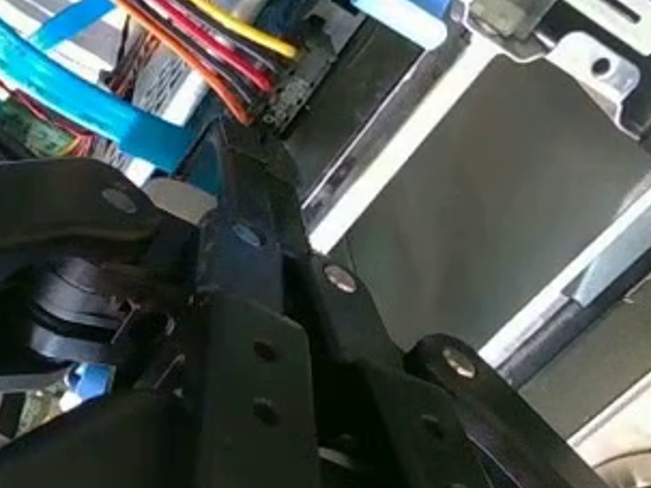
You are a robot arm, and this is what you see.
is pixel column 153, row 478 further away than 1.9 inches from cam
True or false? true
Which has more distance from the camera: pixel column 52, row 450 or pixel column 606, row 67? pixel column 606, row 67
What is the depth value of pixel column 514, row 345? about 7.2 inches
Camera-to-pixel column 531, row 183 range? about 8.7 inches
